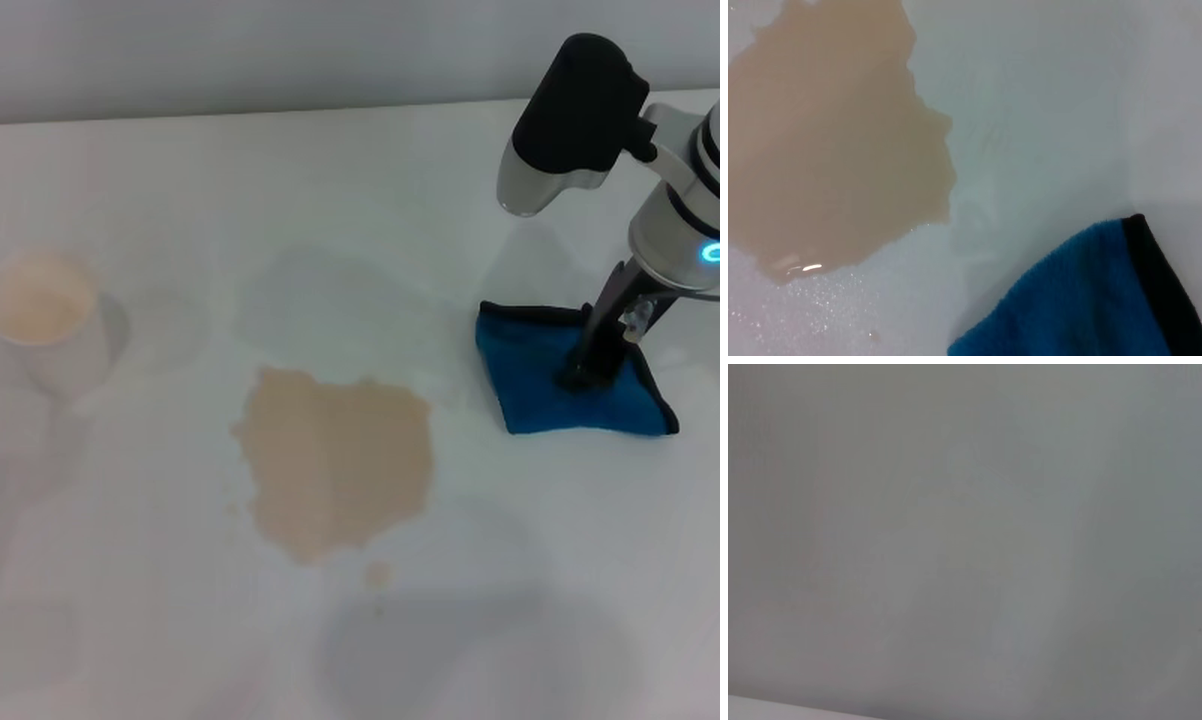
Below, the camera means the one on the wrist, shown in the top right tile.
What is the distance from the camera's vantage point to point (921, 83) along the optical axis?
0.783 ft

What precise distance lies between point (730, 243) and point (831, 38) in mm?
124

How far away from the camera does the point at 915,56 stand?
0.788ft

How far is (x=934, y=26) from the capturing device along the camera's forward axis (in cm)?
24.2

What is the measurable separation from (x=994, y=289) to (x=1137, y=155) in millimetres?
105

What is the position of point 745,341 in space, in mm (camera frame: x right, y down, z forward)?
(-119, 89, 248)

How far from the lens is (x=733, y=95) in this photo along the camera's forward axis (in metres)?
0.25

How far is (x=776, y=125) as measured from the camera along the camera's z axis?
0.25m

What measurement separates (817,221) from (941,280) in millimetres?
74

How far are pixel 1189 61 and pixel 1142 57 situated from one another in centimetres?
2.6

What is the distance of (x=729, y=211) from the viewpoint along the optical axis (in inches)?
9.73

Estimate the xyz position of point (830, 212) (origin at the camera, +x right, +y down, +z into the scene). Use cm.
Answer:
(-7.3, 1.9, 24.7)

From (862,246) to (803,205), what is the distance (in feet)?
0.13

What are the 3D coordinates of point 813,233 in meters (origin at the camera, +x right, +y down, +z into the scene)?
(-0.082, 0.030, 0.247)

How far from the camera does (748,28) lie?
0.24 meters

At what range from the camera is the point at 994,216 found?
0.803 ft

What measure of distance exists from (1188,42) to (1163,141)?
0.185 ft

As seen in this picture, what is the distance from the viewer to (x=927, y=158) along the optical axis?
9.73 inches
